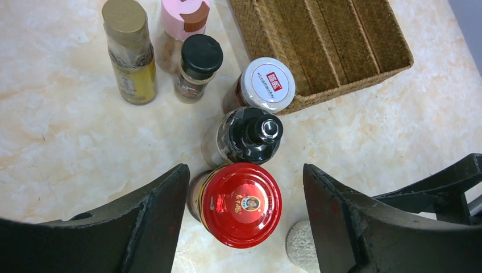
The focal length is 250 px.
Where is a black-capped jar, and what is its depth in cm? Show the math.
Location: (201, 51)
Opposite edges: (178, 65), (215, 72)
Size in pixels = sqrt((215 - 178)^2 + (72 - 65)^2) = 38 px
Actual size: about 3.9 cm
Depth = focal length * actual size / size in pixels = 250 * 3.9 / 38 = 25.7 cm
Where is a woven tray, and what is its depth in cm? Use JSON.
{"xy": [335, 39], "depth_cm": 42.6}
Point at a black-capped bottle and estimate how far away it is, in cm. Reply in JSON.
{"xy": [241, 140], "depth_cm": 22.7}
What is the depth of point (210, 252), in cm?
30.6
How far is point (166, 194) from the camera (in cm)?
10.7
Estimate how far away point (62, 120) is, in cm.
27.7
